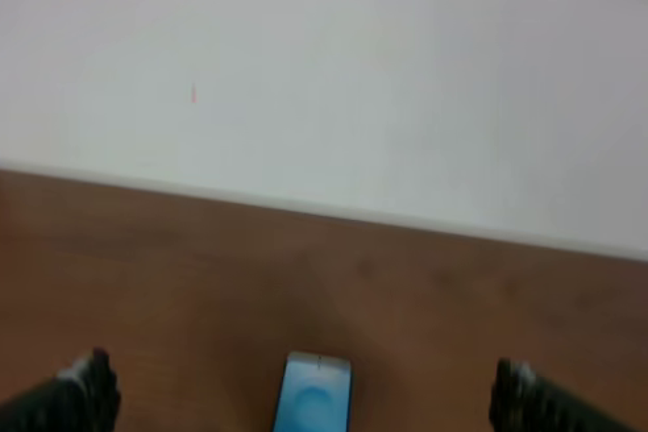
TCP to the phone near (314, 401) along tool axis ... 10.0 inches
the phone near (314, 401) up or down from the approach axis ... down
